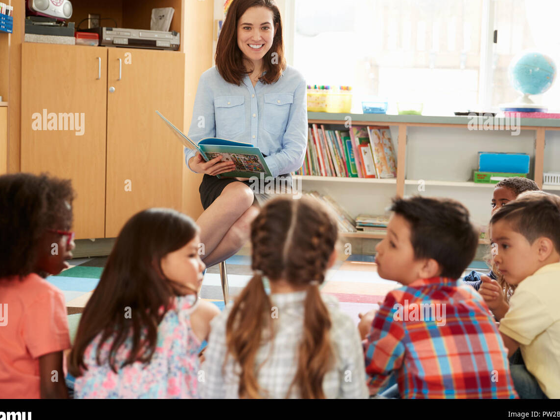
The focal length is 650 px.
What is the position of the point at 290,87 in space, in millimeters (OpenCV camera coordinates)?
(37, -443, 2367)

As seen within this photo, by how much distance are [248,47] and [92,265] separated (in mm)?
1659

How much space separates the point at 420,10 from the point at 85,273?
2.52 meters

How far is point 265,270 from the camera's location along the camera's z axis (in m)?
1.07

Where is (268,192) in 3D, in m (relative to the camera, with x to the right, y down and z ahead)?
(-0.04, -0.06, 2.27)

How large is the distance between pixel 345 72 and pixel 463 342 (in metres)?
3.12

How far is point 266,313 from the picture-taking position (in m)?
1.05

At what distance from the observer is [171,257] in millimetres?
1176

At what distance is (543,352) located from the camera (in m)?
1.40

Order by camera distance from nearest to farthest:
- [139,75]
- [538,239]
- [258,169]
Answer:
1. [538,239]
2. [258,169]
3. [139,75]

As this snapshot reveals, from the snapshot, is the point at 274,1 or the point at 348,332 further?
the point at 274,1

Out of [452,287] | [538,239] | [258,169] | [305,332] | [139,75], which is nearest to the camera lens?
[305,332]

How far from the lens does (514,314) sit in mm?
1401

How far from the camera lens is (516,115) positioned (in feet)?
11.9

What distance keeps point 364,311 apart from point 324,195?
4.59 feet

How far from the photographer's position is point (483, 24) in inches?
158

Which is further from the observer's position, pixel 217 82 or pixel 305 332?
pixel 217 82

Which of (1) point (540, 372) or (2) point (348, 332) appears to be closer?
(2) point (348, 332)

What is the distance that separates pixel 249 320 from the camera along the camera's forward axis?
1039mm

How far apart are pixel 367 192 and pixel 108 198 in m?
1.56

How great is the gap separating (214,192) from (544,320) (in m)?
1.19

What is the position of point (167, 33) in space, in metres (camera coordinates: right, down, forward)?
(-0.61, -0.95, 3.52)

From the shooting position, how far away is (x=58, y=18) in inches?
133
